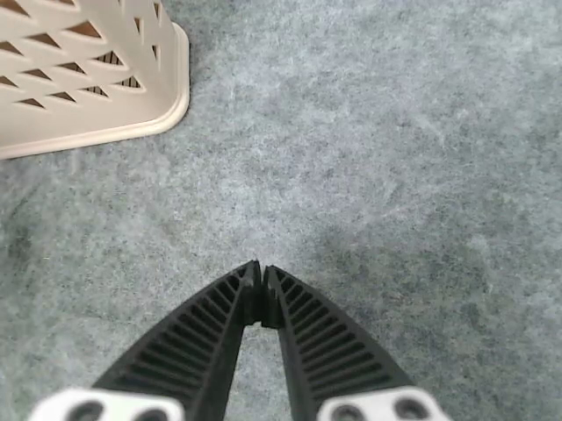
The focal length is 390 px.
| pixel (296, 76) z-depth | 203 mm |
| estimated depth of pixel (18, 139) | 202 mm |
| pixel (366, 98) distance from viewpoint | 192 mm |
| depth at pixel (259, 25) | 219 mm |
| farther target (pixel (404, 97), pixel (275, 311)) | pixel (404, 97) |
